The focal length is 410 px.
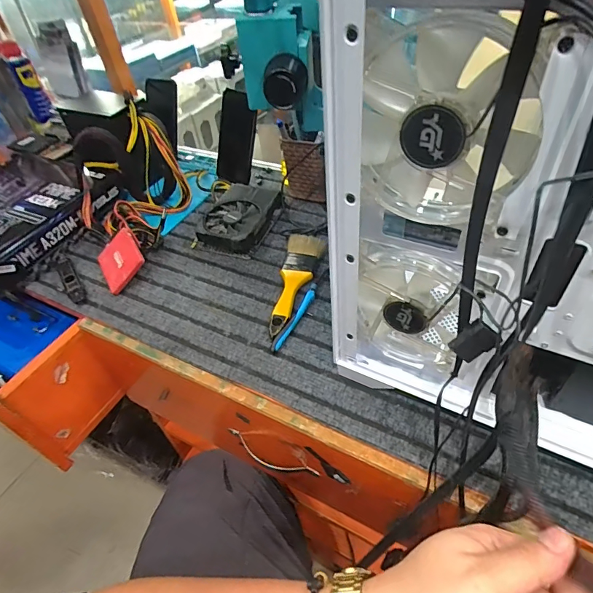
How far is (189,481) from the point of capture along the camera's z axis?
582 mm

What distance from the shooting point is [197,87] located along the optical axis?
133.8 cm

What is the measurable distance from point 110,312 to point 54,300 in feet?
0.348

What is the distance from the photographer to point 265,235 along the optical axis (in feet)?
2.197

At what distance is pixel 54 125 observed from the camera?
0.944m

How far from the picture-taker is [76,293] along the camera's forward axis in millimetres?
614

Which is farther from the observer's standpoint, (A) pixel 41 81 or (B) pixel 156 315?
(A) pixel 41 81

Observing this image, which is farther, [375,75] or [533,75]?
[375,75]

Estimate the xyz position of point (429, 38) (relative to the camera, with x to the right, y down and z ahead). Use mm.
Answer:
(73, -141, 223)

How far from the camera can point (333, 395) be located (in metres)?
0.458

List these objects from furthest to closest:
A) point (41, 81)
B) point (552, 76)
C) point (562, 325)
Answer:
point (41, 81) > point (562, 325) > point (552, 76)

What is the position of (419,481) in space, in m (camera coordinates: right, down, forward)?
(0.118, 0.178, 0.389)

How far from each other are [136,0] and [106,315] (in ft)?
5.446

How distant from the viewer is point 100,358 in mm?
652

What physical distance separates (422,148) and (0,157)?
3.880 ft

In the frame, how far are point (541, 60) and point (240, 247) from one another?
0.475 metres

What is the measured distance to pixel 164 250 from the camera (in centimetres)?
67.4

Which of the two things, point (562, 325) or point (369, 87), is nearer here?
point (369, 87)

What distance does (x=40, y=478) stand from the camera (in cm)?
123.0

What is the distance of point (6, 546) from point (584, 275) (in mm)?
1555

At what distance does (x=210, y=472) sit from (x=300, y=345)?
9.51 inches

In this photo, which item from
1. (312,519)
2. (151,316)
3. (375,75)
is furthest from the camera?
(312,519)

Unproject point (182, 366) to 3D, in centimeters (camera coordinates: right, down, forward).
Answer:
(-14.3, 8.8, 51.0)
